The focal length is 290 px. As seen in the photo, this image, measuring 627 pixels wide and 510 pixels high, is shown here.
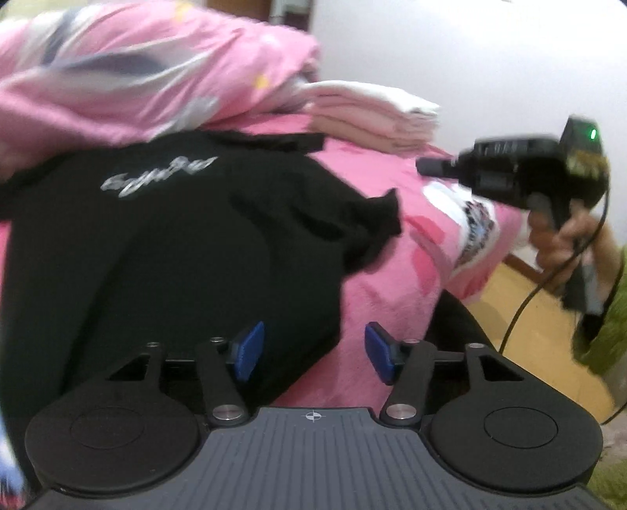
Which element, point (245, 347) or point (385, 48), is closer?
point (245, 347)

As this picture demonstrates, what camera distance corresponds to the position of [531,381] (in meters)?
0.061

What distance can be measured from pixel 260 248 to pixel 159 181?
19.1 centimetres

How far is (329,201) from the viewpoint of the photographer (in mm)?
259

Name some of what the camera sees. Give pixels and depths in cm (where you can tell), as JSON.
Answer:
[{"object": "pink bed blanket", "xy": [392, 275], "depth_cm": 22.2}, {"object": "green sleeve", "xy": [613, 335]}]

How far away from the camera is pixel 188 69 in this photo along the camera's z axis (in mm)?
433

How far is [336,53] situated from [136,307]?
76.04 inches

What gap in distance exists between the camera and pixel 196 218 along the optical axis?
23.8cm

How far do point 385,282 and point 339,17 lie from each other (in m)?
1.944

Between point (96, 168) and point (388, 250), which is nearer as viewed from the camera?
point (388, 250)

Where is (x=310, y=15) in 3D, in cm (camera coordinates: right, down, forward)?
(-2.5, -169.3, 154.2)

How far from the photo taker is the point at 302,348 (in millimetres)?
153

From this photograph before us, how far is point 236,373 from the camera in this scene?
0.093 m

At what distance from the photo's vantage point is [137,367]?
0.080 meters

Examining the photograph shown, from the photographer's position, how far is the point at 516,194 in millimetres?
196

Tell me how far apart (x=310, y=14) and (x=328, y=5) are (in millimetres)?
179

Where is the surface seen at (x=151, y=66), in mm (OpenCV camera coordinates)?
(-291, -343, 387)

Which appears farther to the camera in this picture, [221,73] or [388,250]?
[221,73]
